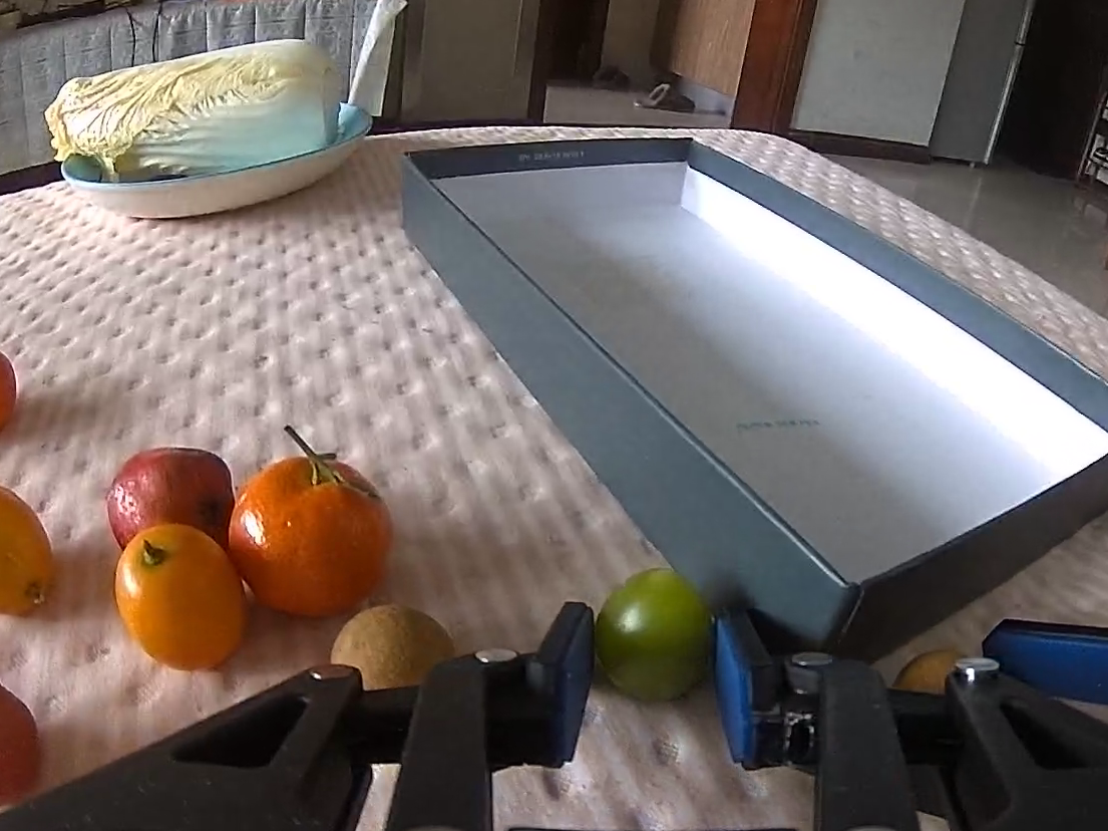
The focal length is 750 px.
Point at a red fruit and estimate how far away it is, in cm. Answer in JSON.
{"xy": [169, 495], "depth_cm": 15.5}
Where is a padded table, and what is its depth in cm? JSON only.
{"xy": [275, 320], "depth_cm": 27.1}
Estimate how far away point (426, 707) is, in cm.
8.6
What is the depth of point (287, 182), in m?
0.35
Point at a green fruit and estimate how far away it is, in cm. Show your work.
Pixel: (653, 635)
Edges: (653, 568), (653, 703)
Size in pixels = 703 − 568 = 135 px
Actual size ≈ 2.9 cm
Distance = focal length × actual size / size in pixels = 750 × 2.9 / 135 = 16.1 cm
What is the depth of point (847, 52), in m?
2.55
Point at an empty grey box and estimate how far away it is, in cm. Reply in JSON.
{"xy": [761, 511], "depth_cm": 15.5}
